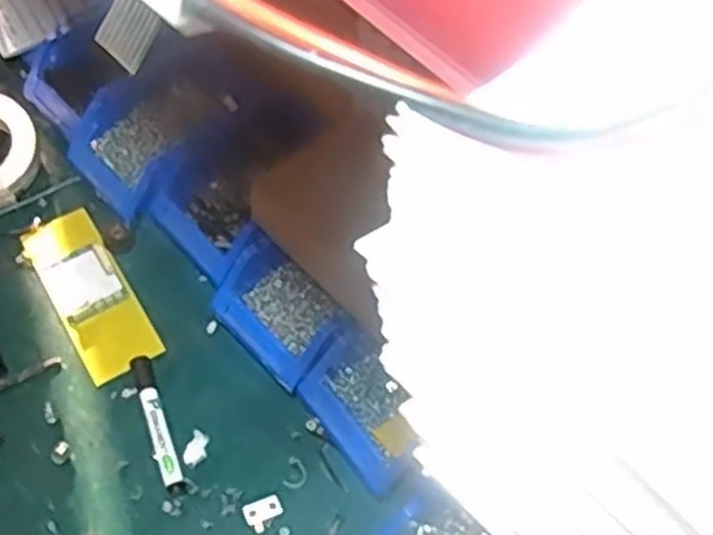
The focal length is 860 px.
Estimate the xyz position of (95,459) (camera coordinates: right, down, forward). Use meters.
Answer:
(-0.227, 0.166, 0.729)

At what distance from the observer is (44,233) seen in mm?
844

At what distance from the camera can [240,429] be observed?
0.75 metres

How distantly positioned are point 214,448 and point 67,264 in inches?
9.54

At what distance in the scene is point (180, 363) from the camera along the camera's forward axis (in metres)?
0.78

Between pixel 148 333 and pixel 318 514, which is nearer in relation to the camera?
pixel 318 514

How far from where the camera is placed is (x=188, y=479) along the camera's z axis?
71.4 cm

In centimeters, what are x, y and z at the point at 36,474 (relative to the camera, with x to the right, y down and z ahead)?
(-27.3, 17.7, 71.2)

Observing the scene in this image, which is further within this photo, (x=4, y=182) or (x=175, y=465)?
(x=4, y=182)

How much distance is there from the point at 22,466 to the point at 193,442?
148mm

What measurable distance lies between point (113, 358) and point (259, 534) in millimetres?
213

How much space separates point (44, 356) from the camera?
76.8 cm

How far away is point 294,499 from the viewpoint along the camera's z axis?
2.339ft

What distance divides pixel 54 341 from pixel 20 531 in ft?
0.57

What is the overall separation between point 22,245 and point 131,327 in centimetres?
15.3

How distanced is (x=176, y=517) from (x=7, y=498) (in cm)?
14.7

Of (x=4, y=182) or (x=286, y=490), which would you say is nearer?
(x=286, y=490)

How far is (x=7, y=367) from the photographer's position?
75.7 cm

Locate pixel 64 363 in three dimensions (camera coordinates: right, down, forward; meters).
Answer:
(-0.268, 0.088, 0.768)

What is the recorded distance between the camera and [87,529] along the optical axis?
0.69 metres

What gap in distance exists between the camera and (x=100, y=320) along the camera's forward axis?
31.35 inches
